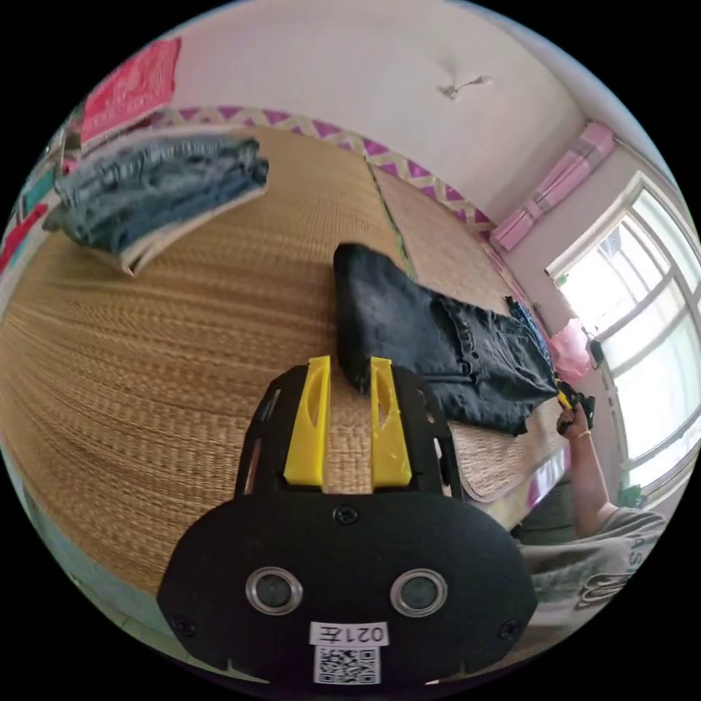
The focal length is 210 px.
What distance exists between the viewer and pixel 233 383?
0.234 meters

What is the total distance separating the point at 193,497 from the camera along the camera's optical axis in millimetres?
155

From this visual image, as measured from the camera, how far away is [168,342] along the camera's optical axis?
0.210 m

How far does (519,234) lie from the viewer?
1.770 m

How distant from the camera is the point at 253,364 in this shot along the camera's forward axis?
256 millimetres

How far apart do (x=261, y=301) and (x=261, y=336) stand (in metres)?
0.064

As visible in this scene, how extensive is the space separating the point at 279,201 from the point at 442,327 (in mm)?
557

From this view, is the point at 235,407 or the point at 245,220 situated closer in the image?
the point at 235,407

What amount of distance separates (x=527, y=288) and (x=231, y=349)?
9.252ft

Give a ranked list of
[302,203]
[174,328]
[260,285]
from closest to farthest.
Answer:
1. [174,328]
2. [260,285]
3. [302,203]

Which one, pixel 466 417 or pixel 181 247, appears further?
pixel 466 417

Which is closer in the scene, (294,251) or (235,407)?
(235,407)

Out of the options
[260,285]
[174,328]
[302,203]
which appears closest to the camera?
[174,328]

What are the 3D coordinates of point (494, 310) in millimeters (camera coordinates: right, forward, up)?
(671, 827, 222)

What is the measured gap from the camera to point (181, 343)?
219mm

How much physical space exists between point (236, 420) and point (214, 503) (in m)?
0.103

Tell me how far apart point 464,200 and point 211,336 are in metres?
2.977

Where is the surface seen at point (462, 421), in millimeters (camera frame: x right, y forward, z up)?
(239, 401, -139)

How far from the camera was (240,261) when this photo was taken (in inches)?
12.26

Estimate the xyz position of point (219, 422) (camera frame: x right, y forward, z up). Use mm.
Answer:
(-158, 208, -76)

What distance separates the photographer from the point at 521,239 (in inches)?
70.97

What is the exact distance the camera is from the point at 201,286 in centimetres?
26.0

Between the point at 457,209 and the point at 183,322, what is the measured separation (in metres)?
2.991
